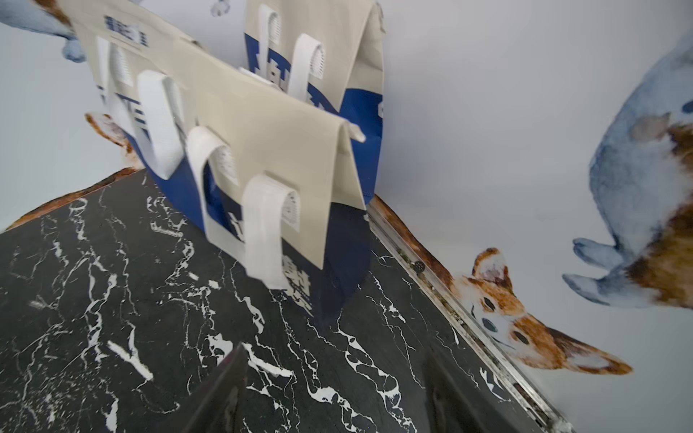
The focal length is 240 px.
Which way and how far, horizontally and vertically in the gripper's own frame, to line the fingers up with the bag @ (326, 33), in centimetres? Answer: left by 1.2 centimetres, up by 13.1 centimetres
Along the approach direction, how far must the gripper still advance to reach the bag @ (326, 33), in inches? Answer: 8.1 inches
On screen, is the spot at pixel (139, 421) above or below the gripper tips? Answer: below
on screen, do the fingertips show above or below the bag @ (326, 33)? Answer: below
